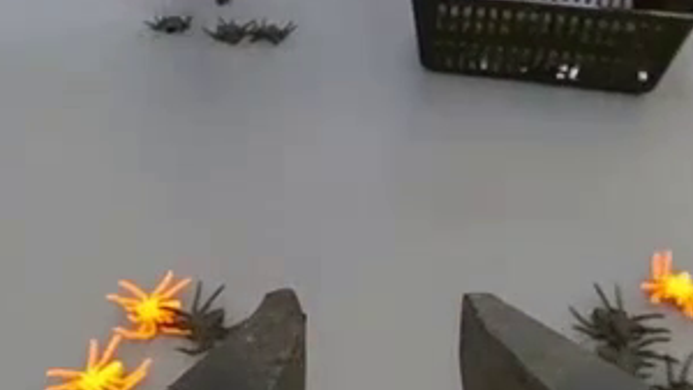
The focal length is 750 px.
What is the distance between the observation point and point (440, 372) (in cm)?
26.5

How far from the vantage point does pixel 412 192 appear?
0.35m

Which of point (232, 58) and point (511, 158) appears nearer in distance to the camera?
point (511, 158)

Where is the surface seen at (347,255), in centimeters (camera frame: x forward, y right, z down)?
(31.2, 0.0, 2.5)

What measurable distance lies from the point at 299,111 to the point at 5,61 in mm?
186

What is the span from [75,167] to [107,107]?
0.189 feet

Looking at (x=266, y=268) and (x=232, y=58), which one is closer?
(x=266, y=268)

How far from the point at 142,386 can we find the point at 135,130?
0.547ft

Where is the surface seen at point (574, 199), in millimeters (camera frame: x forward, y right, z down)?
(349, 102, 2)

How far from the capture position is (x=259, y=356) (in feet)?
0.27

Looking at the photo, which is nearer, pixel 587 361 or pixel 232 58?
pixel 587 361

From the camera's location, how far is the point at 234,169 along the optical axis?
1.168ft

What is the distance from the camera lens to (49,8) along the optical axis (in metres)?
0.50

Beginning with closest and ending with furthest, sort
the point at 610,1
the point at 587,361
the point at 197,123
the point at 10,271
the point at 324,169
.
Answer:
the point at 587,361 < the point at 10,271 < the point at 324,169 < the point at 197,123 < the point at 610,1

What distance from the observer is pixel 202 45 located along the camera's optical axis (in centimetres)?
46.0

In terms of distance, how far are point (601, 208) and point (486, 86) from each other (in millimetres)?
114

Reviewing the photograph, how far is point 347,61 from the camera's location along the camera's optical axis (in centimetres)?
44.9

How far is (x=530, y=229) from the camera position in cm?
33.0

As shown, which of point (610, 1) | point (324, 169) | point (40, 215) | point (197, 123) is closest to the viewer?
point (40, 215)

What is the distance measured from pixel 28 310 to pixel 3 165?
105mm

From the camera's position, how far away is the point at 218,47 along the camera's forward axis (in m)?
0.46

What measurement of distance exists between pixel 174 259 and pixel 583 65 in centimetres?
25.0

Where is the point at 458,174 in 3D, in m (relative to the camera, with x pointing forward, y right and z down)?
(0.362, 0.052, -0.010)
